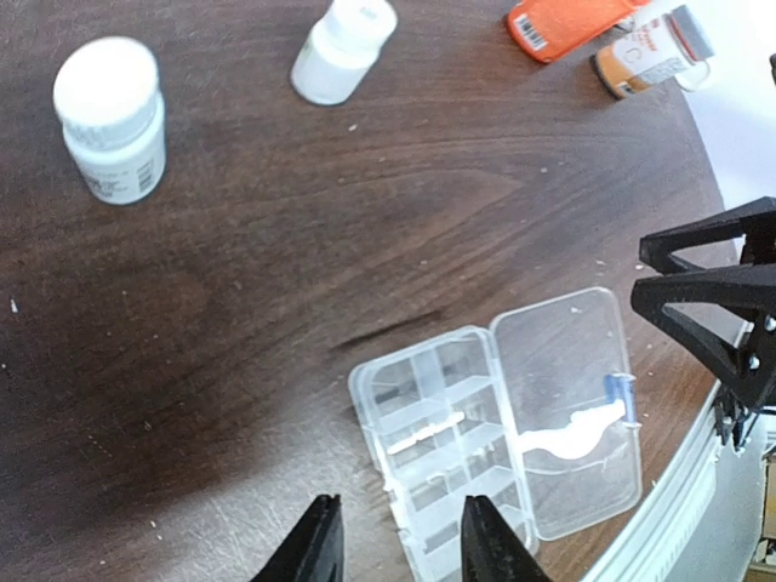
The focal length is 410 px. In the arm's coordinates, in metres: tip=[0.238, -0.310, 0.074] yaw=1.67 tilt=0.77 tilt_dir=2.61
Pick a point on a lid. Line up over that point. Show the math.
Lid: pixel (106, 85)
Where the gripper would land: (319, 462)
Offset right in the image ~ -0.083 m
Offset up in the image ~ 0.103 m
Image right, in the arm's axes = (cos(yaw), sin(yaw)) = (cos(1.67), sin(1.67)) = (-0.099, 0.995)
Image up, in the arm's axes = (-sin(yaw), cos(yaw)) = (-0.995, -0.099)
Move = offset right * image right + offset up * image up = -0.083 * (-0.099, 0.995) + 0.103 * (-0.995, -0.099) = (-0.094, -0.093) m
Goal = tip + move = (0.238, -0.310) + (-0.094, -0.093) = (0.144, -0.403) m
Length of the move = sqrt((-0.094)**2 + (-0.093)**2) = 0.132 m
Lined up before the move (within 0.02 m)? 0.132 >= 0.02, so no
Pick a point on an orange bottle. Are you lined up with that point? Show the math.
Orange bottle: pixel (548, 27)
Where the gripper would land: (319, 462)
Offset right in the image ~ 0.133 m
Offset up in the image ~ 0.263 m
Image right, in the arm's axes = (cos(yaw), sin(yaw)) = (cos(1.67), sin(1.67)) = (-0.099, 0.995)
Image up, in the arm's axes = (-sin(yaw), cos(yaw)) = (-0.995, -0.099)
Move = offset right * image right + offset up * image up = 0.133 * (-0.099, 0.995) + 0.263 * (-0.995, -0.099) = (-0.275, 0.106) m
Goal = tip + move = (0.238, -0.310) + (-0.275, 0.106) = (-0.037, -0.204) m
Length of the move = sqrt((-0.275)**2 + 0.106**2) = 0.295 m
Lined up (within 0.02 m)? 0.295 >= 0.02, so no
